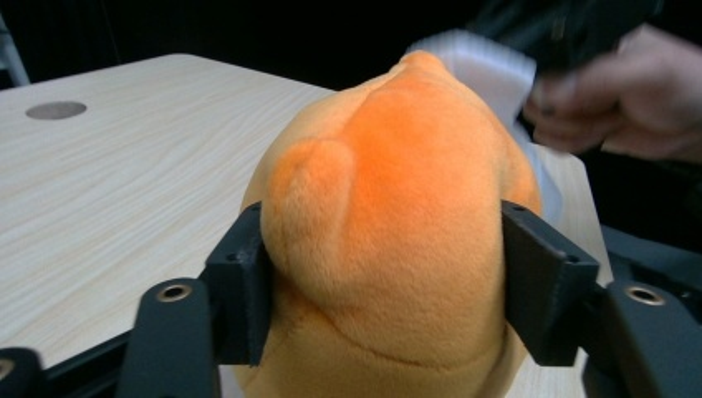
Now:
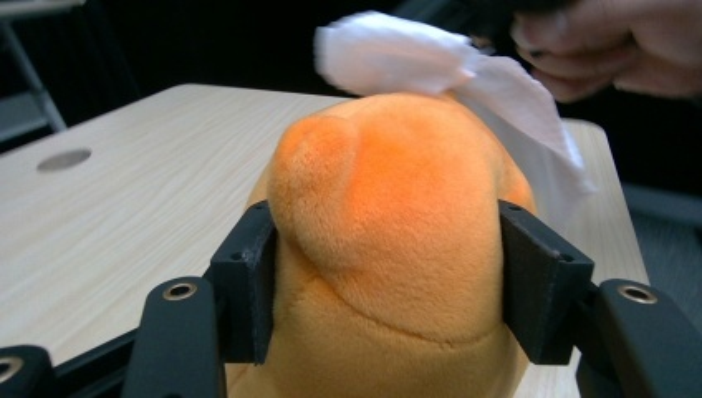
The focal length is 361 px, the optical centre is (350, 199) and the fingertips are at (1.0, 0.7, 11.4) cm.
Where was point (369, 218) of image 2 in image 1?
[468, 201]
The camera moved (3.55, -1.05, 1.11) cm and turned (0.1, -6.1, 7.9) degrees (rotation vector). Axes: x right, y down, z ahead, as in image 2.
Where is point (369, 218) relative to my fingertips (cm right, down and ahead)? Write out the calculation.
Match in image 1: (468, 201)
Lens distortion: small
Without the rotation = (468, 201) rotated by (-0.1, 6.1, -7.9) degrees = (511, 182)
Parallax in x = 511 - 369 = 142 px
Pixels from centre = 511 - 350 = 161 px
Depth = (focal length * move right - pixels from centre * move ahead) / parallax = (361 * 3.55 - 161 * 1.11) / 142 = (1281.55 - 178.71) / 142 = 1102.84 / 142 = 7.8 cm
Right of the camera = (x - centre x) * depth / focal length = (369 - 350) * 7.8 / 361 = 0.4 cm
Down from the camera = (y - centre y) * depth / focal length = (218 - 199) * 7.8 / 361 = 0.4 cm
From the fingertips = (right, down, depth) - fingertips = (0.4, 0.4, 7.8) - (1.0, 0.7, 11.4) = (-0.6, -0.3, -3.6) cm
Between the fingers? maybe
